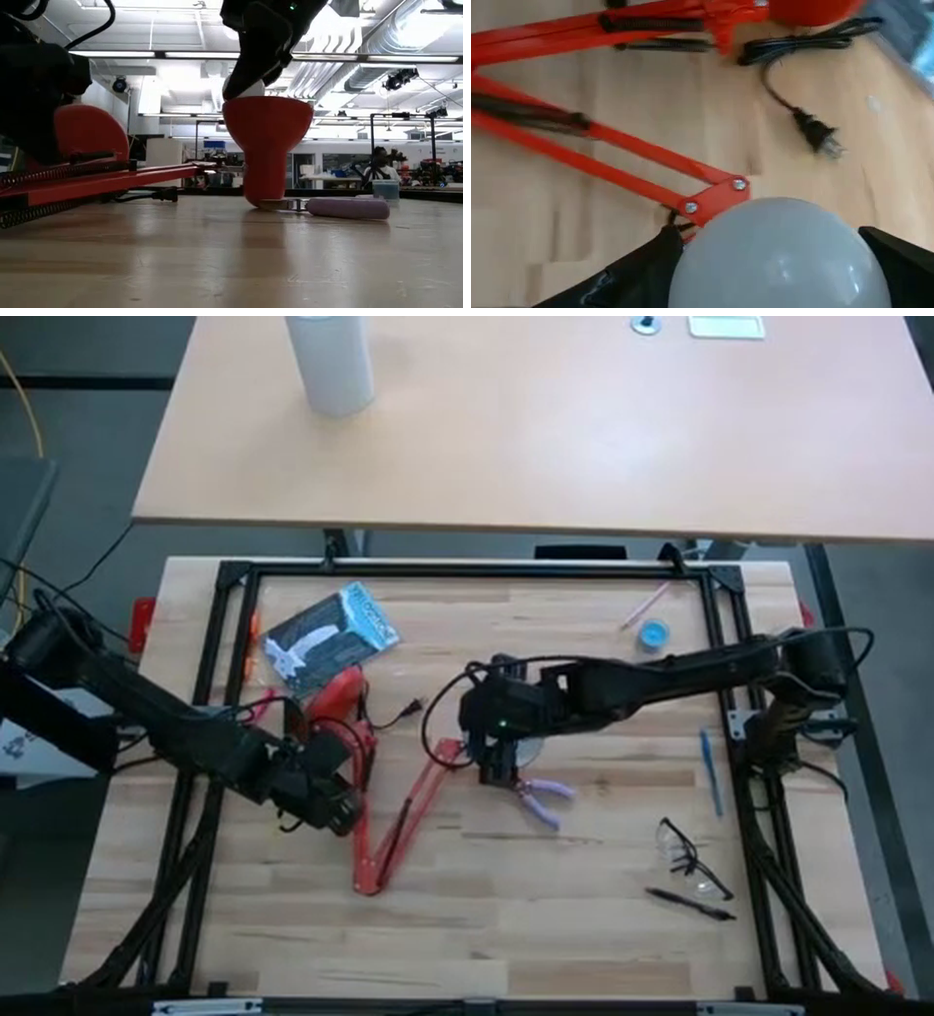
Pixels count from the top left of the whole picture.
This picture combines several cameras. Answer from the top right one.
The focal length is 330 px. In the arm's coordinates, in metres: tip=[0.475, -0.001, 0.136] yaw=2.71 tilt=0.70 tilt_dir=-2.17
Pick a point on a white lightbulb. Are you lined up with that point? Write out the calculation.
White lightbulb: pixel (776, 290)
Where the gripper would land if lowered straight down: (773, 240)
Offset right in the picture ≈ -0.007 m
Offset up in the picture ≈ -0.015 m
Picture right, in the arm's axes = (cos(yaw), sin(yaw)) = (cos(2.71), sin(2.71)) = (-0.908, 0.418)
Picture up, in the arm's axes = (-sin(yaw), cos(yaw)) = (-0.418, -0.908)
Move = offset right × picture right + offset up × picture up = -0.007 × (-0.908, 0.418) + (-0.015) × (-0.418, -0.908) = (0.013, 0.011) m
New position = tip + move = (0.475, -0.001) + (0.013, 0.011) = (0.488, 0.010) m
Length of the move = √(0.013² + 0.011²) = 0.017 m
Lined up (within 0.02 m)? 0.017 < 0.02, so yes
